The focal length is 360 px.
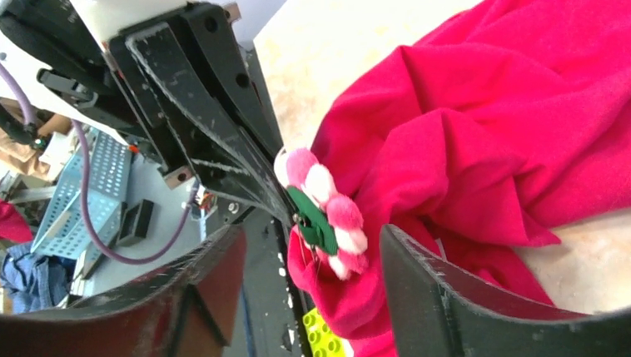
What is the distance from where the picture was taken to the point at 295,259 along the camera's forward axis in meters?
0.192

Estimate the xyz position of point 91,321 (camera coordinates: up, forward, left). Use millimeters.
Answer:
(-20, 49, 31)

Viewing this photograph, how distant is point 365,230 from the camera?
0.617ft

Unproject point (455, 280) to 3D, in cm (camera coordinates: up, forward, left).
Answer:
(-2.5, 8.6, -3.4)

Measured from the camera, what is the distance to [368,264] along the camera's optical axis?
170 millimetres

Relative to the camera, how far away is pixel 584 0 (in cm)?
22.4

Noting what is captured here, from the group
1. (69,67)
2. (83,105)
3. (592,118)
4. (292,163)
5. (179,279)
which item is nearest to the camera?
(179,279)

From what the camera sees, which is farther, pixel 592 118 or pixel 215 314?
pixel 592 118

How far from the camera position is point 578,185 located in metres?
0.195

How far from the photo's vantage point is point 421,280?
0.291ft

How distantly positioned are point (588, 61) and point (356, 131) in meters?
0.154

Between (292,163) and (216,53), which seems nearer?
(292,163)

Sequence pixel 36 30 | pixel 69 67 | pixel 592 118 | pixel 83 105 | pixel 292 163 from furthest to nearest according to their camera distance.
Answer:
pixel 83 105 → pixel 69 67 → pixel 36 30 → pixel 592 118 → pixel 292 163

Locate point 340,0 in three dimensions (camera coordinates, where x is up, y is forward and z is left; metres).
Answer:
(0.242, 0.489, -0.034)

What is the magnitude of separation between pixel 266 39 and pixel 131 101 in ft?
1.461

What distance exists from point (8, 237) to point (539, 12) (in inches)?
119.19

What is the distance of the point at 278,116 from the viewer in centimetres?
48.2

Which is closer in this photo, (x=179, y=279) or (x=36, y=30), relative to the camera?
(x=179, y=279)

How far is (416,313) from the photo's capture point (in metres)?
0.093

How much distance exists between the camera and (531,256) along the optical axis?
0.714 feet

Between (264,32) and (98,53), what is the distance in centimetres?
42.1

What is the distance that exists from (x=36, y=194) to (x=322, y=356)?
3125 mm

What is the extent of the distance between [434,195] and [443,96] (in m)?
0.115
